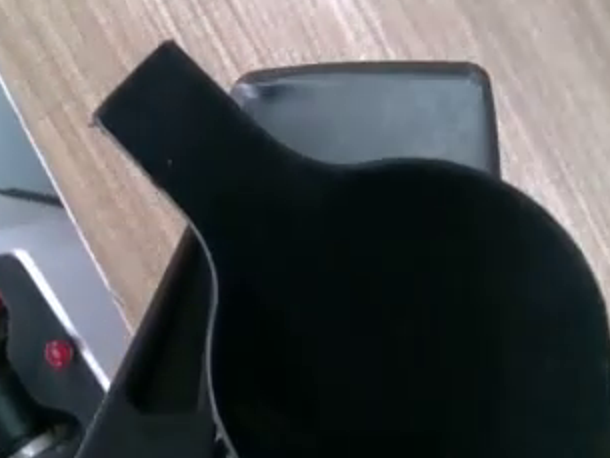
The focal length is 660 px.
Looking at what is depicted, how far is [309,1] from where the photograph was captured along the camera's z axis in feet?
0.76

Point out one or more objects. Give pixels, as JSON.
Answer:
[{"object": "dark box", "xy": [391, 359]}]

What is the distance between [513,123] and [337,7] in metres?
0.07

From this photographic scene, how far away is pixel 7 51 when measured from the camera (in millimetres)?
233

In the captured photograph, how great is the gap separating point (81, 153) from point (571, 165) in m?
0.17

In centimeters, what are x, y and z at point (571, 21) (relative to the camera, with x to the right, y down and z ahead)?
(9.0, -7.1, 22.7)

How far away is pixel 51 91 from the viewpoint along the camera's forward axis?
0.23m

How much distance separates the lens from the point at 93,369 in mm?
737

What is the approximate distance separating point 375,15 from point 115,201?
0.368 feet

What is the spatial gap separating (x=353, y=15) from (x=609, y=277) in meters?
0.12

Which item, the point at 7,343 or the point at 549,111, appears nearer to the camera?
the point at 549,111

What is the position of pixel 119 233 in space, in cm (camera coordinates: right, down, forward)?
(-6.6, 0.1, 23.2)

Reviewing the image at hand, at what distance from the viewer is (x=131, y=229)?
0.23 metres

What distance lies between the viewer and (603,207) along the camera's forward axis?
222 millimetres

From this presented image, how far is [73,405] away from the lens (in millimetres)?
744

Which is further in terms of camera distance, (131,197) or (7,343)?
(7,343)

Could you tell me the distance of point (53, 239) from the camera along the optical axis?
0.74 m
